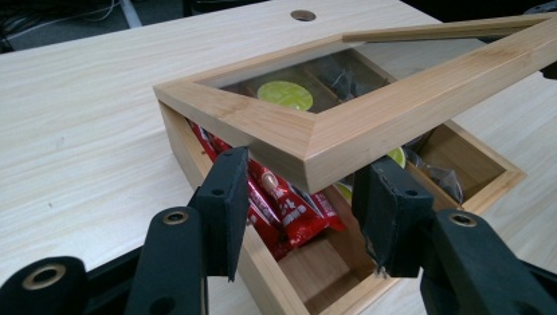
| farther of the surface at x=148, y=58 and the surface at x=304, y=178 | surface at x=148, y=58 |
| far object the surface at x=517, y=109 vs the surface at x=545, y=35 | surface at x=517, y=109 |
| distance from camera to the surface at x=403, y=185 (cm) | 7.4 |
